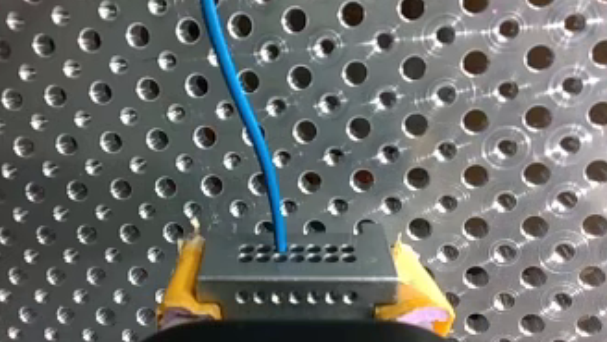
Input: Range to the grey connector at (297, 268)?
(a) 0.21 m (b) 0.11 m
Output: b
Input: Who's closer to the camera, the surface at (111, 287) or the surface at (565, 257)?
(a) the surface at (111, 287) (b) the surface at (565, 257)
Output: b
Input: Find the distance between the surface at (12, 128) and the camera.
(a) 0.23 m (b) 0.12 m
Output: a
Input: What's the camera's distance to the surface at (395, 172)?
(a) 0.08 m (b) 0.13 m (c) 0.21 m
Output: c
